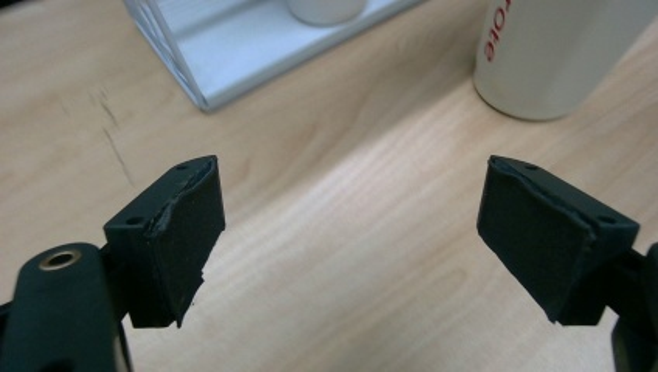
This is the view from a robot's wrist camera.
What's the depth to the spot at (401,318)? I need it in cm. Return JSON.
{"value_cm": 15.9}
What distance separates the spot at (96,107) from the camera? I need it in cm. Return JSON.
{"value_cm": 25.2}
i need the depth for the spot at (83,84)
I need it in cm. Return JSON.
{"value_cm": 26.8}
